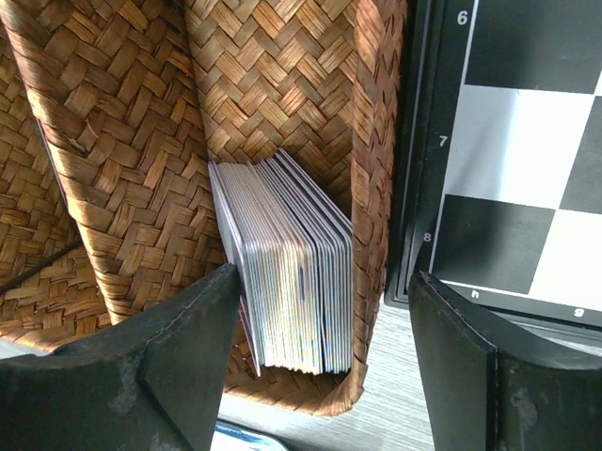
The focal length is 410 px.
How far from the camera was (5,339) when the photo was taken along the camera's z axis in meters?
0.187

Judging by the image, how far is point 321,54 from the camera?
0.163 metres

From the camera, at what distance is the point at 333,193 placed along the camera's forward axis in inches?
7.38

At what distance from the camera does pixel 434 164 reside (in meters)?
0.131

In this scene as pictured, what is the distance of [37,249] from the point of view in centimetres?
23.0

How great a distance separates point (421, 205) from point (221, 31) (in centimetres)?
11.0

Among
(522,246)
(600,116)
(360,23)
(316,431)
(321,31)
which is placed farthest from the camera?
(316,431)

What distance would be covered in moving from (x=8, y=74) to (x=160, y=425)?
0.206 meters

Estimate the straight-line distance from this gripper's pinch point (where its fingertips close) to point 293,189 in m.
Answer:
0.035

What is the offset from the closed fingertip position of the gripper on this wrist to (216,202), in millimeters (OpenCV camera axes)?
(-47, -28, 40)

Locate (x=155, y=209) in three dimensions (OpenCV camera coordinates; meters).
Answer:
(-0.059, -0.006, 0.171)

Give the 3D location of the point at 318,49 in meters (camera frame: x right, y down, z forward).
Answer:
(0.007, -0.070, 0.162)

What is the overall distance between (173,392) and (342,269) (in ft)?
0.190

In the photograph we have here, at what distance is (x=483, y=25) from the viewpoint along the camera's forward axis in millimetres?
109

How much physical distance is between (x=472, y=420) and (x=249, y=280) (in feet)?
0.259

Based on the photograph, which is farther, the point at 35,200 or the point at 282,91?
the point at 35,200

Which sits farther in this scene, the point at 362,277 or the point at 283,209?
the point at 283,209

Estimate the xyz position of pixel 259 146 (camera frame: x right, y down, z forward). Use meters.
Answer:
(-0.019, -0.037, 0.191)

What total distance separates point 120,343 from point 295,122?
126 millimetres

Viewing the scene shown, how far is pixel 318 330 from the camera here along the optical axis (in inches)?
5.31

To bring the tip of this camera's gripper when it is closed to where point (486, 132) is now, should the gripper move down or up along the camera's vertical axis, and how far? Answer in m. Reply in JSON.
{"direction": "up", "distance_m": 0.046}

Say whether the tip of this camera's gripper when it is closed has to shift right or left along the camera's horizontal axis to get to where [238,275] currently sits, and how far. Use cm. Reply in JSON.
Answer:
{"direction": "left", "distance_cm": 3.0}

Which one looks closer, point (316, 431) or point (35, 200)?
point (35, 200)

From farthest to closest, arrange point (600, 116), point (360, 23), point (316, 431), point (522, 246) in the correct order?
point (316, 431), point (522, 246), point (600, 116), point (360, 23)

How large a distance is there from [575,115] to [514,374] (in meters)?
0.087

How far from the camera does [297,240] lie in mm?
129

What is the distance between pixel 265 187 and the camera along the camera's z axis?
16.6 cm
